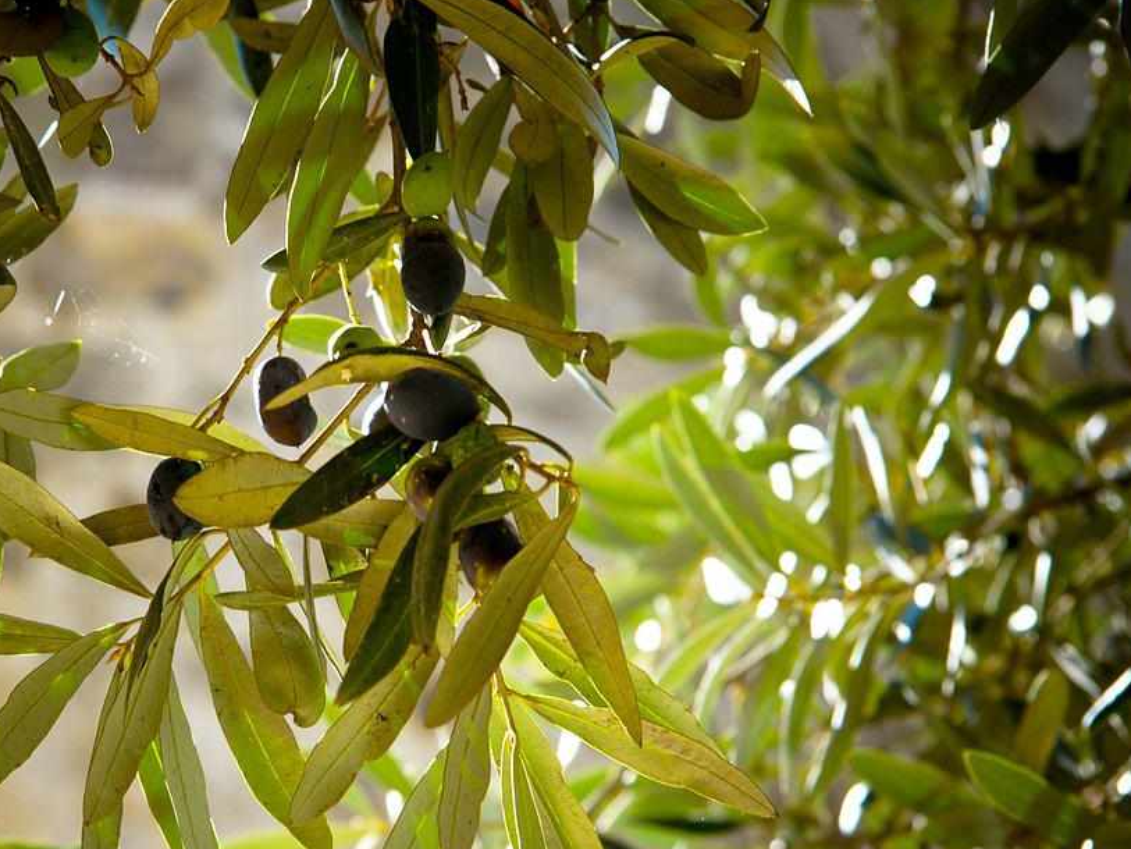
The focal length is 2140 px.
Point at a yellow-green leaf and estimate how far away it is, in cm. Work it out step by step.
Position in the image: (658, 755)
Opposite edges: (529, 697), (771, 803)
Apparent size = √((771 - 529)² + (803 - 697)²) = 264 px
Actual size ≈ 5.5 cm
Distance = focal length · actual size / apparent size = 2140 · 5.5 / 264 = 44.6 cm
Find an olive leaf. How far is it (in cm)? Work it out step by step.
Position in the image: (494, 624)
Opposite edges: (430, 725), (566, 510)
Apparent size = √((566 - 430)² + (725 - 510)²) = 254 px
Actual size ≈ 4.7 cm
Distance = focal length · actual size / apparent size = 2140 · 4.7 / 254 = 39.6 cm
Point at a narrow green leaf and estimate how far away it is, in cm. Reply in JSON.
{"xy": [251, 723], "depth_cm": 46.3}
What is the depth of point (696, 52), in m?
0.461
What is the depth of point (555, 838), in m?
0.467
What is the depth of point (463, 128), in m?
0.466
